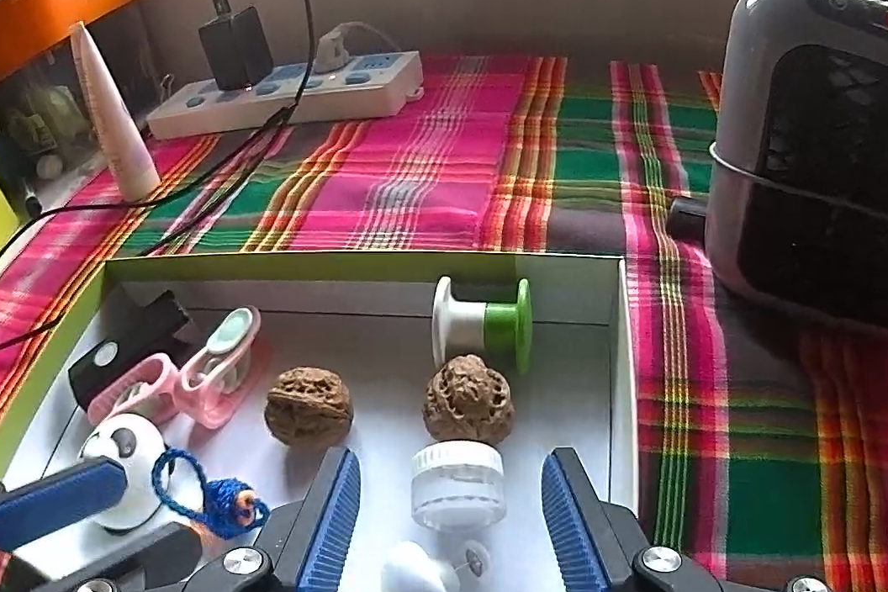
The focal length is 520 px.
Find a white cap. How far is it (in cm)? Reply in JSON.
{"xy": [457, 487], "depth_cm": 13.4}
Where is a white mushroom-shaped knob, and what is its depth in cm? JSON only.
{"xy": [421, 584], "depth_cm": 11.9}
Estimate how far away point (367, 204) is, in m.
0.266
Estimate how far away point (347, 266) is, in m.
0.193
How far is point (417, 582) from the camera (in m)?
0.119
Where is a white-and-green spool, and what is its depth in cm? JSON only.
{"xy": [484, 319], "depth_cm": 17.0}
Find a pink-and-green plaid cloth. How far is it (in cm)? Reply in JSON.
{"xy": [829, 441], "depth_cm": 14.5}
